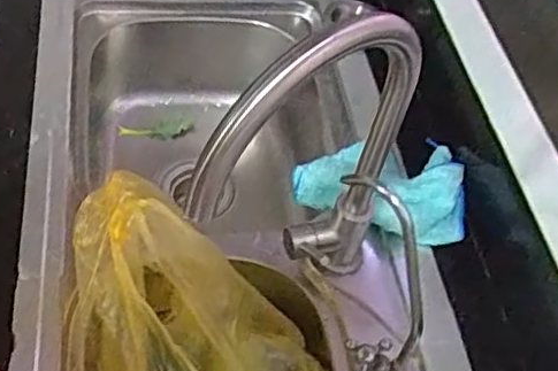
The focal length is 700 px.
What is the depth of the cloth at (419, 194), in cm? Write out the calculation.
Edge pixels: (292, 192), (465, 194)
Actual size ~ 19.4 cm
Apparent size = sqrt((465 - 292)**2 + (194 - 192)**2) = 173 px
Distance from the camera = focal length * actual size / apparent size = 700 * 19.4 / 173 = 78.5 cm
